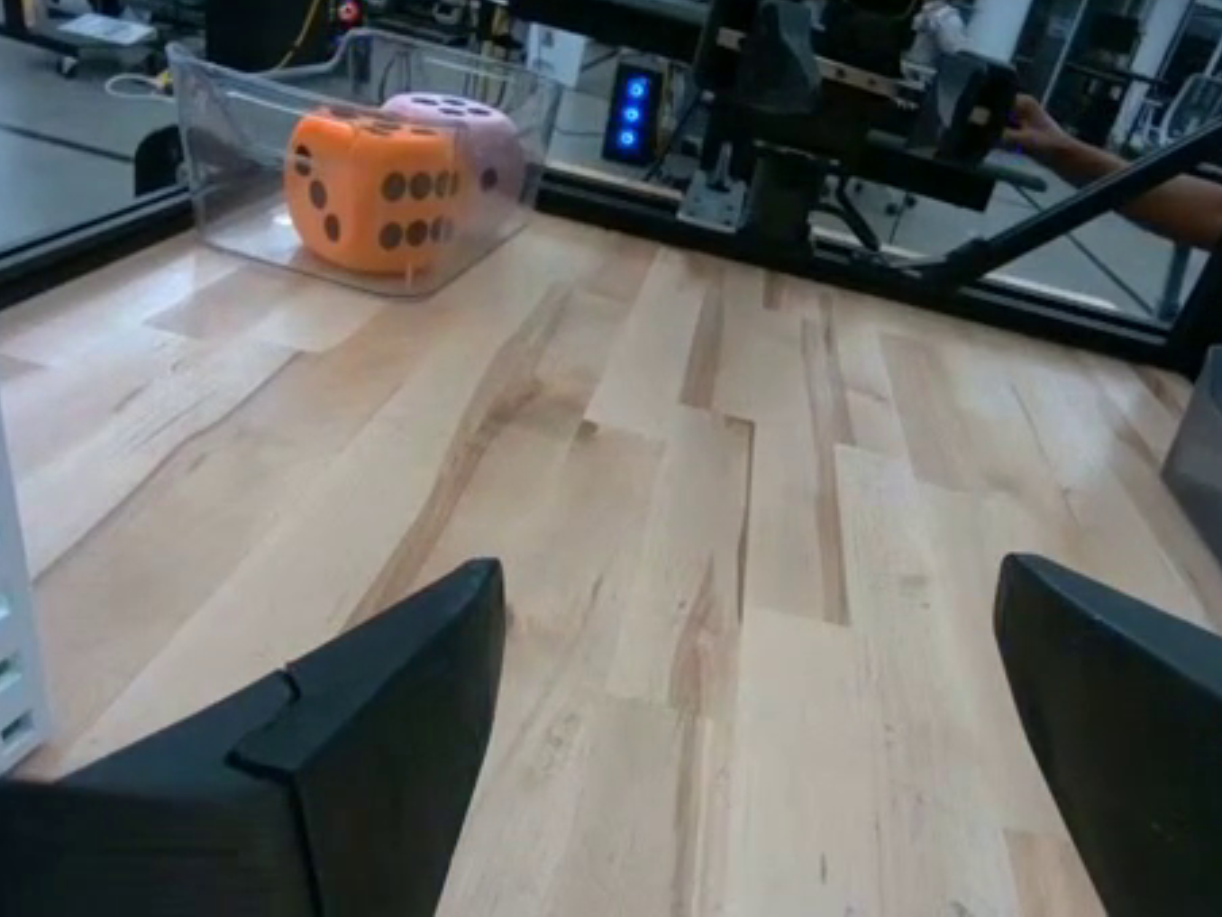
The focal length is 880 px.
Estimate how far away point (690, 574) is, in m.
0.35
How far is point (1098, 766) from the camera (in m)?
0.09
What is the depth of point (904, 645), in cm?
34.1
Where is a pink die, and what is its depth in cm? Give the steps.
Pixel: (493, 150)
Edge pixels: (432, 93), (513, 211)
Span in pixels = sqrt((513 - 432)**2 + (211 - 93)**2) = 143 px
Actual span ~ 9.5 cm
Depth = focal length * actual span / span in pixels = 880 * 9.5 / 143 = 58.5 cm
